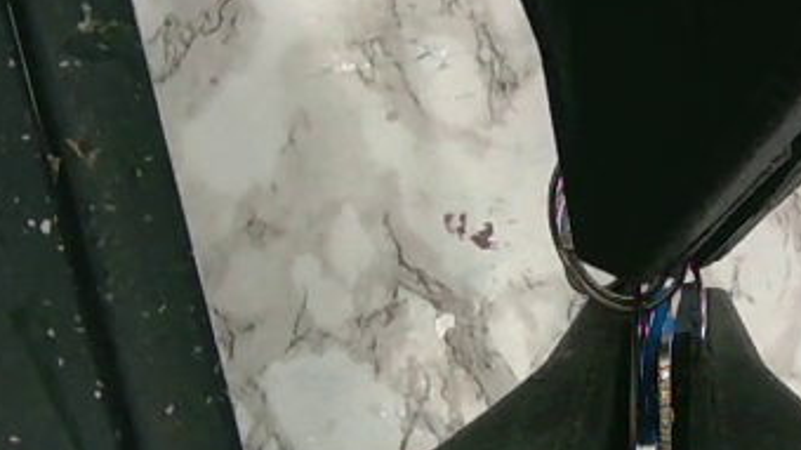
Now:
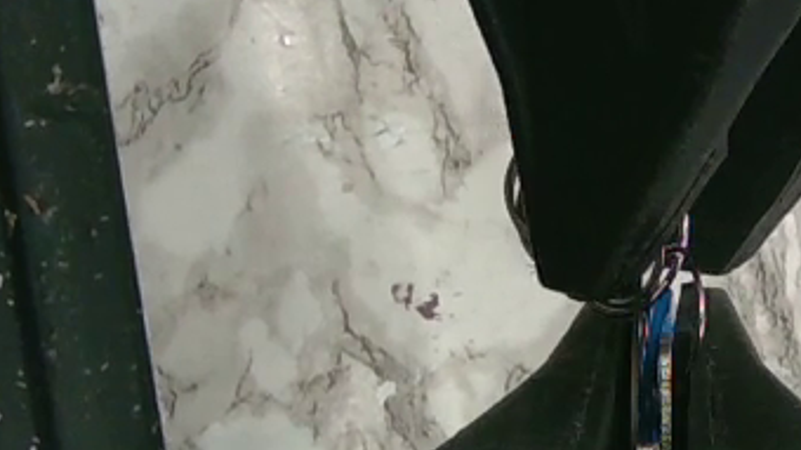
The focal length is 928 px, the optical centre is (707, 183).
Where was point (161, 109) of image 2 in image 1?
[194, 42]
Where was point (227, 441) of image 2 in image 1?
[288, 380]
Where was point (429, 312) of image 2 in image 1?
[485, 241]
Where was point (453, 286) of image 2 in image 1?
[507, 213]
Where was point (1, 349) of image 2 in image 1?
[56, 295]
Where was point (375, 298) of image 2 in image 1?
[428, 229]
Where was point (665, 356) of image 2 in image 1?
moved
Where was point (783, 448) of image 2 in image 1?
on the gripper
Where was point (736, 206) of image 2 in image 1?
moved
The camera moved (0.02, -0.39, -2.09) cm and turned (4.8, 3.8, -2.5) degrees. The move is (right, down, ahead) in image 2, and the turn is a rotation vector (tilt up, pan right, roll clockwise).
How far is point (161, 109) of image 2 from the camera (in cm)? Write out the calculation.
Match in image 1: (194, 42)
Lens distortion: small
With the camera's turn undone = (194, 42) rotated by (-4.8, -3.8, 2.5) degrees = (122, 93)
Disparity in x = 122 - 161 = -39 px
Pixels from centre = 122 - 707 = -585 px
Depth = (focal length * move right - pixels from centre * move ahead) / disparity = (928 * 0.02 - (-585) * (-2.09)) / (-39) = (18.56 - 1222.65) / (-39) = -1204.09 / (-39) = 30.9 cm
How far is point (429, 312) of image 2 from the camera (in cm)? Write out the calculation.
Match in image 1: (485, 241)
Lens distortion: small
With the camera's turn undone = (485, 241) rotated by (-4.8, -3.8, 2.5) degrees = (412, 310)
Disparity in x = 412 - 429 = -17 px
Pixels from centre = 412 - 707 = -295 px
Depth = (focal length * move right - pixels from centre * move ahead) / disparity = (928 * 0.02 - (-295) * (-2.09)) / (-17) = (18.56 - 616.55) / (-17) = -597.99 / (-17) = 35.2 cm
